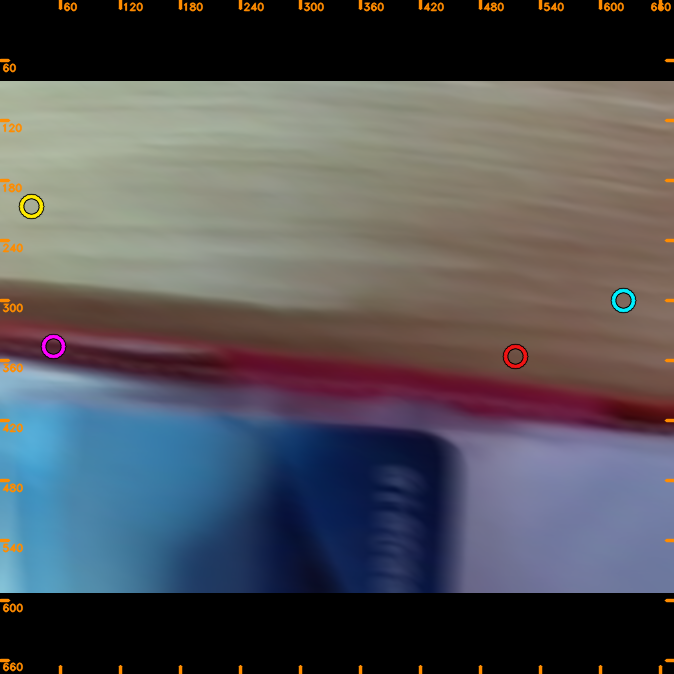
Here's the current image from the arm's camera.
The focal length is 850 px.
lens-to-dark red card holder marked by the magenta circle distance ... 0.098 meters.
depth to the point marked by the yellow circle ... 0.102 meters.
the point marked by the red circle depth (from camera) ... 0.092 meters.
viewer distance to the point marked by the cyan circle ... 0.089 meters.
